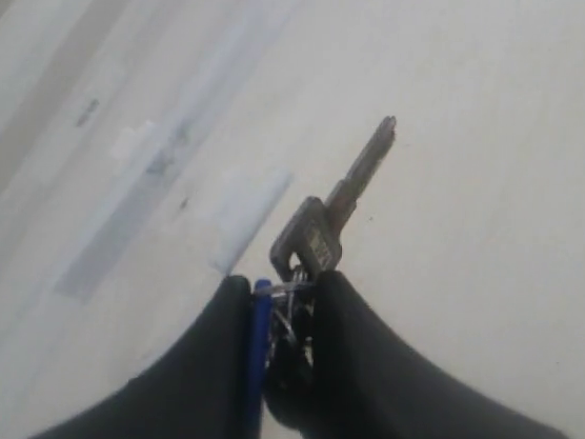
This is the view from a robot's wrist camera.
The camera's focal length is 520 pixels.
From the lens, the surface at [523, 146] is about 21.9 cm away.
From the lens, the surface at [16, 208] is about 28.3 cm away.
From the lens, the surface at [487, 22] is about 24.6 cm away.
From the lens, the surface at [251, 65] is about 27.5 cm away.
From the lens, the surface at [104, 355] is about 23.8 cm away.
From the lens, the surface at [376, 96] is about 24.9 cm away.
